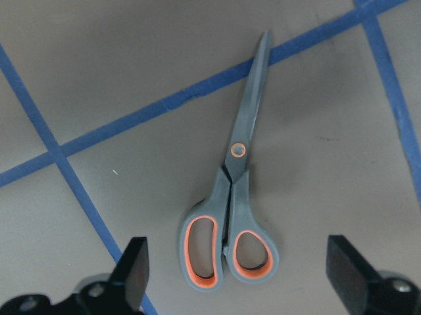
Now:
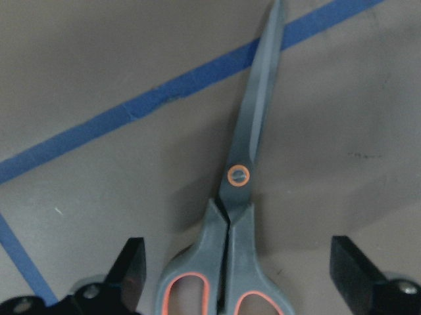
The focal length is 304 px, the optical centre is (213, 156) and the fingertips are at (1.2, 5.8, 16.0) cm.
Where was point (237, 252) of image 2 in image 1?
[237, 203]
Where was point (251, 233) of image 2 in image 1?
[246, 190]
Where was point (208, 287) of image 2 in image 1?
[216, 226]
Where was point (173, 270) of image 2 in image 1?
[193, 214]
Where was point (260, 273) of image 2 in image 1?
[252, 217]
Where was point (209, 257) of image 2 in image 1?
[217, 205]
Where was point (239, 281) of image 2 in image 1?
[238, 223]
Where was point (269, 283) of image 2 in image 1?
[259, 225]
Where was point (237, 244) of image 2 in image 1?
[237, 197]
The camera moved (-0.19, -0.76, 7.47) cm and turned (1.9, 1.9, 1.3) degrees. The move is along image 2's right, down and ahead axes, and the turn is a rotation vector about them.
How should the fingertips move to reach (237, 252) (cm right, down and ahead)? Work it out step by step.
Same point in image 1: (237, 203)
Lens distortion: small
Corrected for the turn = (237, 203) rotated by (-1.9, -1.9, -1.3) degrees = (228, 213)
Parallax in y = 213 − 252 = -39 px
Pixels from centre = 213 − 156 = 57 px
Depth = (focal length × move down − pixels from centre × move ahead) / parallax = (304 × (-0.76) − 57 × 7.47) / (-39) = (-231.04 − 425.79) / (-39) = -656.83 / (-39) = 16.8 cm
Right of the camera = (x − centre x) × depth / focal length = (237 − 213) × 16.8 / 304 = 1.3 cm
Down from the camera = (y − centre y) × depth / focal length = (252 − 156) × 16.8 / 304 = 5.3 cm
Offset = (right, down, depth) − fingertips = (1.3, 5.3, 16.8) − (1.2, 5.8, 16.0) = (0.1, -0.5, 0.8) cm
Is that point where the fingertips would close? maybe
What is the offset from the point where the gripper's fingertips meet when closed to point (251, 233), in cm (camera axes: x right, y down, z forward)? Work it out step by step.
Same point in image 1: (246, 190)
Lens distortion: small
Corrected for the turn = (246, 190) rotated by (-1.9, -1.9, -1.3) degrees = (237, 199)
Parallax in y = 199 − 233 = -34 px
Pixels from centre = 199 − 156 = 43 px
Depth = (focal length × move down − pixels from centre × move ahead) / parallax = (304 × (-0.76) − 43 × 7.47) / (-34) = (-231.04 − 321.21) / (-34) = -552.25 / (-34) = 16.2 cm
Right of the camera = (x − centre x) × depth / focal length = (251 − 213) × 16.2 / 304 = 2.0 cm
Down from the camera = (y − centre y) × depth / focal length = (233 − 156) × 16.2 / 304 = 4.1 cm
Offset = (right, down, depth) − fingertips = (2.0, 4.1, 16.2) − (1.2, 5.8, 16.0) = (0.8, -1.7, 0.2) cm
Is that point where the fingertips would close? maybe
